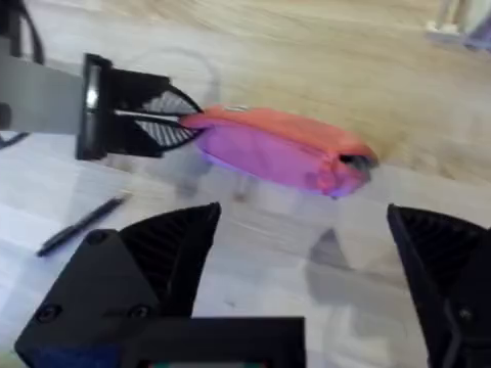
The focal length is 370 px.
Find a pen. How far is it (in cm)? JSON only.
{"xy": [81, 225], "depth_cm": 50.2}
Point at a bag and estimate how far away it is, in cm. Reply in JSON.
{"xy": [274, 148], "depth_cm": 39.5}
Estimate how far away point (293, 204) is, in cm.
46.2
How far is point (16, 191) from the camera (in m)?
0.54
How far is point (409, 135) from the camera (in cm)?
45.5
